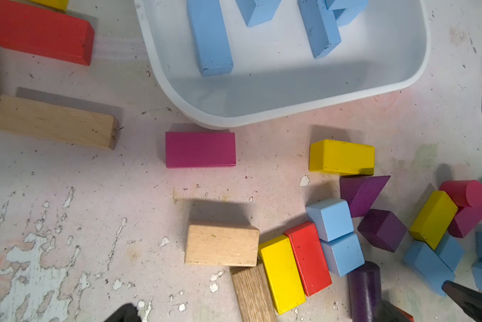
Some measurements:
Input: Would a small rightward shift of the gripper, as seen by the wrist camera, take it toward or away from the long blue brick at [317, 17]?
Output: toward
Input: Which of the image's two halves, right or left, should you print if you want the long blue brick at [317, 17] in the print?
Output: right
